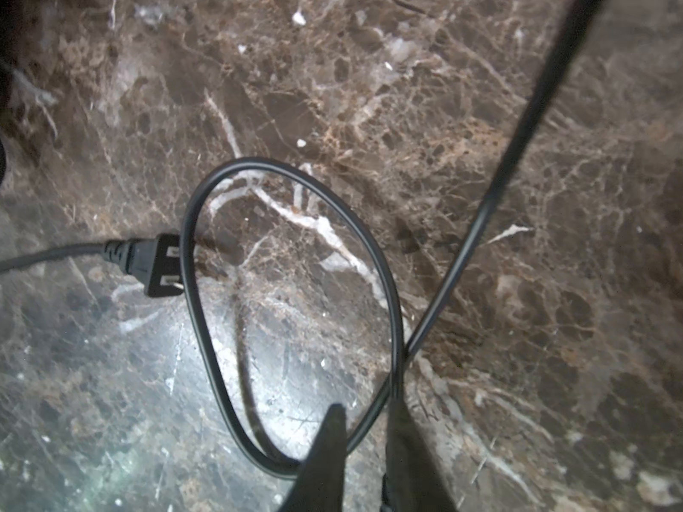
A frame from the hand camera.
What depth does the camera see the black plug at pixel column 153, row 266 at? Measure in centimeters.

13.3

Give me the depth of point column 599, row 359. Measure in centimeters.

10.9

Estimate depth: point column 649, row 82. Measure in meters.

0.106

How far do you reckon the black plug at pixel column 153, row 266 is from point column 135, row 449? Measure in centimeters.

9.3

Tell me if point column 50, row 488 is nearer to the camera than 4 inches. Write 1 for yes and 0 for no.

0

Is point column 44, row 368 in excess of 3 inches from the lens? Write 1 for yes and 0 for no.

1

